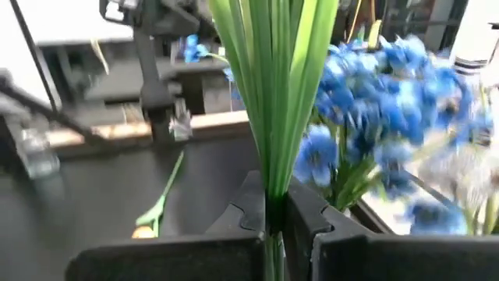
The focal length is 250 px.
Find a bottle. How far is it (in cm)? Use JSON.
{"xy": [37, 154], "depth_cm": 57.7}
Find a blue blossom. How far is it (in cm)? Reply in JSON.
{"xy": [316, 162], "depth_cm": 16.3}
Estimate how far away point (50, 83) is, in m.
2.854
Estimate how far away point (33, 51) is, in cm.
258.3
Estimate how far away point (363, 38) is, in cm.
276.8
